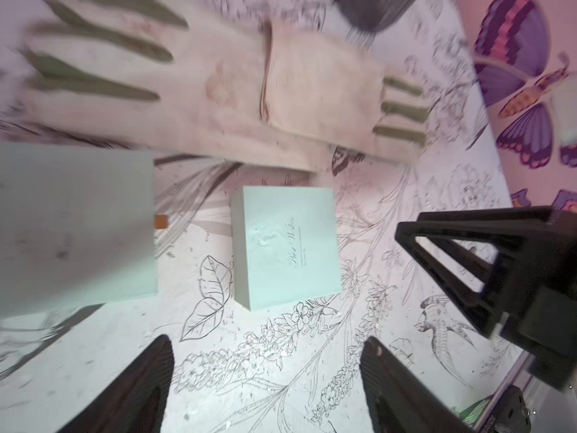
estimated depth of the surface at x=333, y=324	0.266 m
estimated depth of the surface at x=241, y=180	0.226 m
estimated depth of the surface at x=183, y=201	0.198 m
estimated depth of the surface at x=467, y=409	0.375 m
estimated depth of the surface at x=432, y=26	0.420 m
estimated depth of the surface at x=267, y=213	0.197 m
